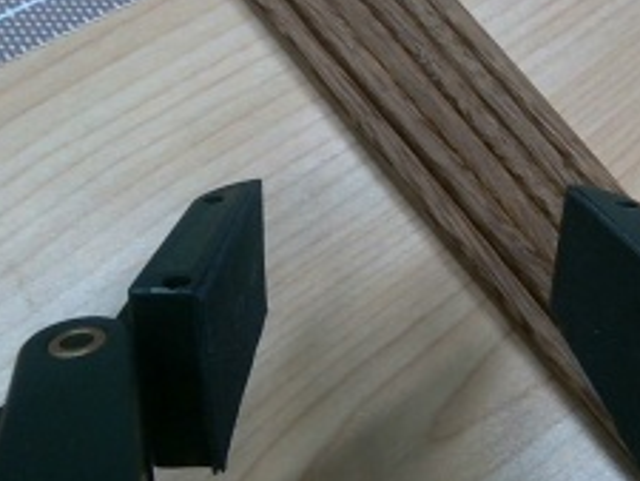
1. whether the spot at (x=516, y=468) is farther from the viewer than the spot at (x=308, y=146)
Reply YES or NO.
NO
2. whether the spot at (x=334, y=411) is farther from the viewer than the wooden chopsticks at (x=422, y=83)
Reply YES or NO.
NO
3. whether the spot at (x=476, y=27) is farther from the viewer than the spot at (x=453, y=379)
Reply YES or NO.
YES
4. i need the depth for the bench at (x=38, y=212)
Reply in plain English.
In this image, the depth of the bench at (x=38, y=212) is roughly 130 mm.
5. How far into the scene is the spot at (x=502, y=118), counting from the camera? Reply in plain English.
The spot at (x=502, y=118) is at a depth of 138 mm.
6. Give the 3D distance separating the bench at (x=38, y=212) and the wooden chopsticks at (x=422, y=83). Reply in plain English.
Measured in 3D, the distance from the bench at (x=38, y=212) to the wooden chopsticks at (x=422, y=83) is 87 mm.
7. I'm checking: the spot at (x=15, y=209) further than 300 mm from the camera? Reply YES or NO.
NO
